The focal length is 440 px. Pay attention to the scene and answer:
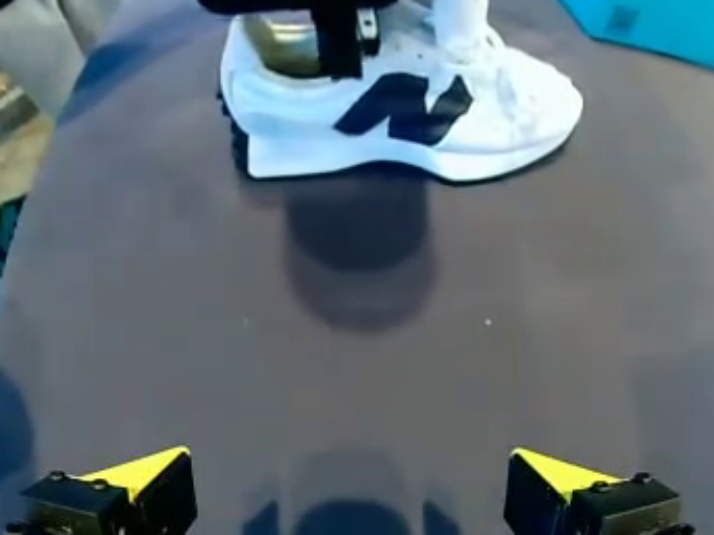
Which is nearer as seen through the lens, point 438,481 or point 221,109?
point 438,481

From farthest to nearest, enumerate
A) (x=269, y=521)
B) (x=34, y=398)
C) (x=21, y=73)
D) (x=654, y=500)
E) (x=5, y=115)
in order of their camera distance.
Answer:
1. (x=5, y=115)
2. (x=21, y=73)
3. (x=34, y=398)
4. (x=269, y=521)
5. (x=654, y=500)

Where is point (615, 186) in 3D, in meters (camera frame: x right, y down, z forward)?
(0.229, -0.076, 0.338)

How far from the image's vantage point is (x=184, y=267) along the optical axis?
0.988 ft

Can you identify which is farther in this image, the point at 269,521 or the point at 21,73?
the point at 21,73

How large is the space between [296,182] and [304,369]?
14.7 cm

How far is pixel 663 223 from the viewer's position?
0.321 meters

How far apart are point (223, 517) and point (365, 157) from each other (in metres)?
0.266

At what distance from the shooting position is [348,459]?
24.1cm

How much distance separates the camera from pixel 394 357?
0.888 ft

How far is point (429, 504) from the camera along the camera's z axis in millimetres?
228

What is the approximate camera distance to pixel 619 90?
0.404m

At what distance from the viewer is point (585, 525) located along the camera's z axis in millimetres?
64

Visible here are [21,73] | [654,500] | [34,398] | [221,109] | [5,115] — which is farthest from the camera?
[5,115]

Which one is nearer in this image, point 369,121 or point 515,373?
point 515,373

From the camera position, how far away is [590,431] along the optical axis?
0.244 m

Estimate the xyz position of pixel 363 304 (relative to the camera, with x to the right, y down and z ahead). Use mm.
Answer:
(4, 25, 287)

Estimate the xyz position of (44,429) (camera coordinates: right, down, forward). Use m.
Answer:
(-0.226, 0.113, 0.241)

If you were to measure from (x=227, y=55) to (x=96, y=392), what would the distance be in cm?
24.6

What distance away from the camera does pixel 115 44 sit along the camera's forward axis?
0.453 m

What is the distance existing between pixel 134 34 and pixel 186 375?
18.22 inches

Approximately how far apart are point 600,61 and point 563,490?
0.526 meters

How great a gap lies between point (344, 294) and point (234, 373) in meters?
0.089
